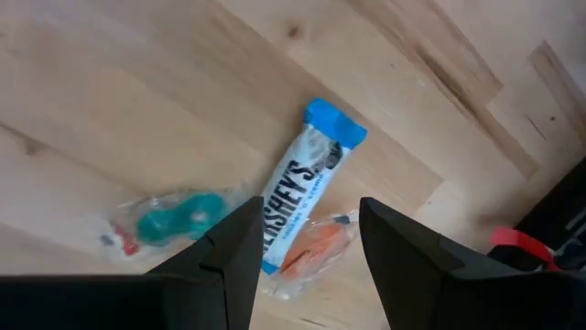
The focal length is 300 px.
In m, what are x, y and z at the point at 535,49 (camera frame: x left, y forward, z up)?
(-0.128, 0.154, 0.061)

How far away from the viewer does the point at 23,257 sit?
147 millimetres

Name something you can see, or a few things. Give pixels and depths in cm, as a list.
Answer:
- small green sweet (174, 220): 14.8 cm
- blue-and-white wrapped bar (298, 198): 14.6 cm
- orange sweet (315, 249): 18.0 cm

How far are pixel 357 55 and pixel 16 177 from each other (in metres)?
0.163

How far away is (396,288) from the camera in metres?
0.080

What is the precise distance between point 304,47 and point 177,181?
87mm

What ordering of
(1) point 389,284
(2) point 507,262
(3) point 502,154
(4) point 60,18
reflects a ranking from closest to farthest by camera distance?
(1) point 389,284, (4) point 60,18, (3) point 502,154, (2) point 507,262

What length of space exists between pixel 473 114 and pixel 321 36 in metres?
0.098

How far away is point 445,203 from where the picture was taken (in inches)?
7.34

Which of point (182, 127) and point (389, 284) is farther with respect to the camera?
point (182, 127)

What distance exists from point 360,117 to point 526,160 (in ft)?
0.392

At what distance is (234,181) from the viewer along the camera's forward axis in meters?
0.152

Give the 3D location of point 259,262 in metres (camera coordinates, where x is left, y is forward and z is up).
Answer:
(0.010, 0.094, -0.031)

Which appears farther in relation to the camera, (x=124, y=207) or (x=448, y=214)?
(x=448, y=214)

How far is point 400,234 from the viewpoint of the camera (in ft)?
0.255

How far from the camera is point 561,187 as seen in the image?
19.4 centimetres

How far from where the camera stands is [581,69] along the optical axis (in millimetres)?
165

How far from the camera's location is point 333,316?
211 mm
